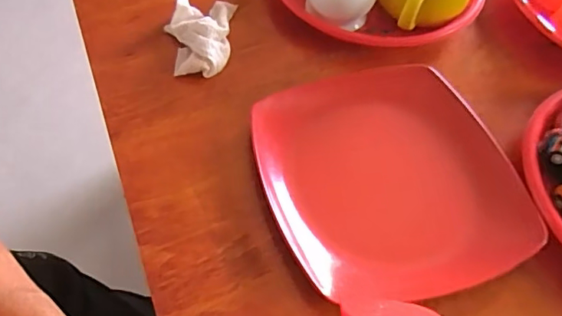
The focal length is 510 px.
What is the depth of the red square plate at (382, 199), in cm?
44.4
